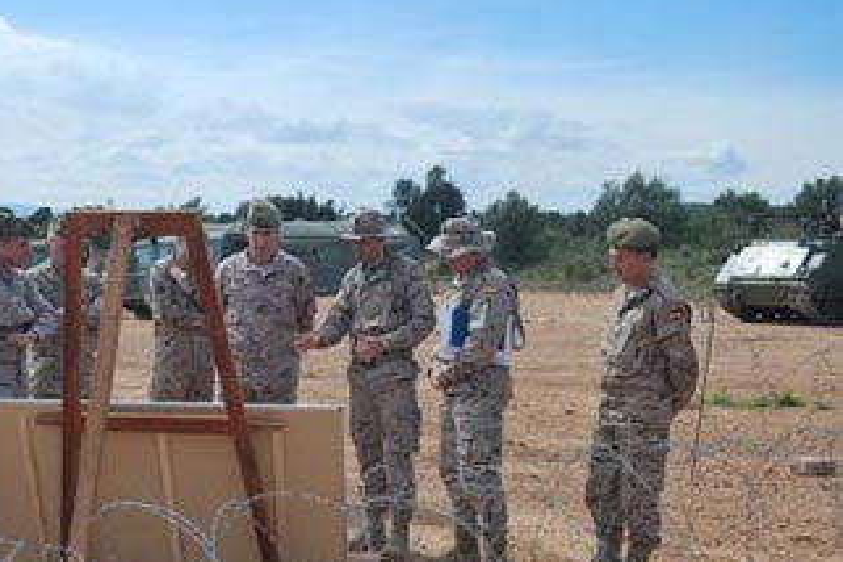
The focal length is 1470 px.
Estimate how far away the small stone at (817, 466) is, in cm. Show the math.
Opposite edges: (790, 465), (838, 467)
Real span ≈ 33.0 cm
Span in the image = √((838 - 790)² + (467 - 465)²) = 48 px
Distance = focal length × real span / span in the image = 1470 × 33.0 / 48 = 1010.6 cm
